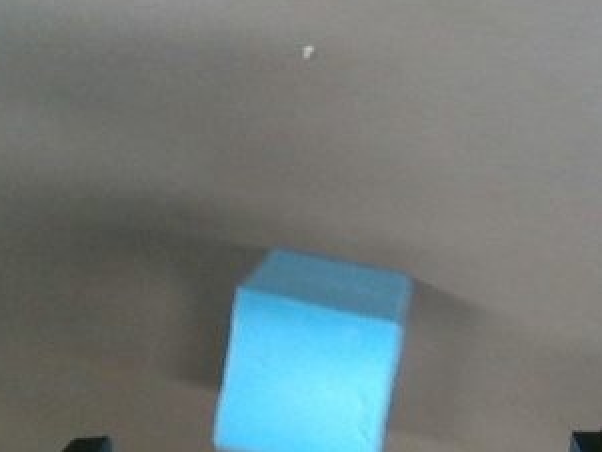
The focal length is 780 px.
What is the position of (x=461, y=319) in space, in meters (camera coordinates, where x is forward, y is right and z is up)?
(0.328, 0.068, -0.039)

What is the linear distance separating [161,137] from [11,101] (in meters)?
0.07

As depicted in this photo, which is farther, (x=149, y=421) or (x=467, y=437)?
(x=149, y=421)

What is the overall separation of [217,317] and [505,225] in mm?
131

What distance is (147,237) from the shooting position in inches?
13.61

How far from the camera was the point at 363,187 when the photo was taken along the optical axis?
323 mm

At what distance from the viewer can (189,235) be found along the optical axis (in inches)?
13.47

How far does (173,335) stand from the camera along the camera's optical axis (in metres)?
0.35

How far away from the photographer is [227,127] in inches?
12.92

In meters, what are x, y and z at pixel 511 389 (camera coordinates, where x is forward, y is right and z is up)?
(0.330, 0.091, -0.070)

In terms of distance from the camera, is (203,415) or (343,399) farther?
(203,415)

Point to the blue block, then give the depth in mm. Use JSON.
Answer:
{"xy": [311, 367], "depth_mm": 277}

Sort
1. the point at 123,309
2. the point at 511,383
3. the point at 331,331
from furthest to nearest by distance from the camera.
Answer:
1. the point at 123,309
2. the point at 511,383
3. the point at 331,331

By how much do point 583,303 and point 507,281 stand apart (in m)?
0.03

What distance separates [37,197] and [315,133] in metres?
0.13

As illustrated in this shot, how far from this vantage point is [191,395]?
0.36 meters

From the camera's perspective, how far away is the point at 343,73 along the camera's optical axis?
314 millimetres

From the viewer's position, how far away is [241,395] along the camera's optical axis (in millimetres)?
282
